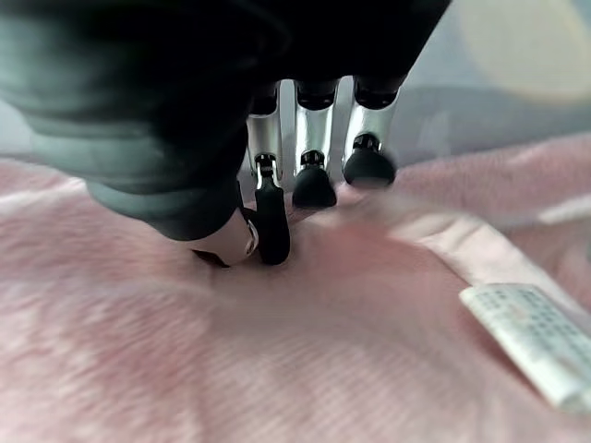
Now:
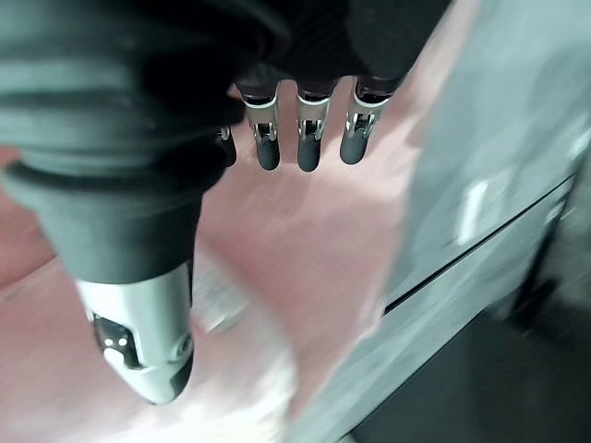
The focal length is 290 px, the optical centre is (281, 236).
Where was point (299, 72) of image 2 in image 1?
on the gripper
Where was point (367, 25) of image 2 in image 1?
on the gripper
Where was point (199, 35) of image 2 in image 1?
on the gripper
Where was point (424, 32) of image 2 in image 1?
on the gripper
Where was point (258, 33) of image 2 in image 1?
on the gripper
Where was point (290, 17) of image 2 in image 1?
on the gripper
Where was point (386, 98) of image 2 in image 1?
on the gripper
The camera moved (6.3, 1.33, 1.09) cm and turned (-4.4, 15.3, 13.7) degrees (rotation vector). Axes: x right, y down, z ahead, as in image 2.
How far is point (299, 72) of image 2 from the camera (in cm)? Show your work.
Same point in image 1: it moves with the camera, so can't triangulate
Estimated depth ≈ 8.3 cm
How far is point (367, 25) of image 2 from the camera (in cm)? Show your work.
Same point in image 1: it moves with the camera, so can't triangulate
Estimated depth ≈ 7.5 cm
